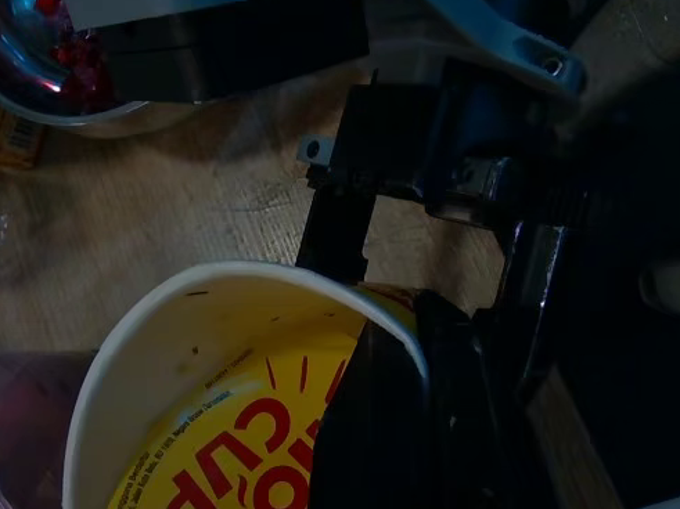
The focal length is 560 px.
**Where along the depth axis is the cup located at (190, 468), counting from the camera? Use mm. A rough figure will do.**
122 millimetres

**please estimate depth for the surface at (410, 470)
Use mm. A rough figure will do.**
66 millimetres

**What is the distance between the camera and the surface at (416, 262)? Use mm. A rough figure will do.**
269 millimetres

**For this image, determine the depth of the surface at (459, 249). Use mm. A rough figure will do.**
263 millimetres

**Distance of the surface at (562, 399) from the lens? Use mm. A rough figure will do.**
247 millimetres

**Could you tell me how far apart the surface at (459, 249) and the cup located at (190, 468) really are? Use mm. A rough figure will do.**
174 millimetres

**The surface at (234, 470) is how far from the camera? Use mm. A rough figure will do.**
122 millimetres

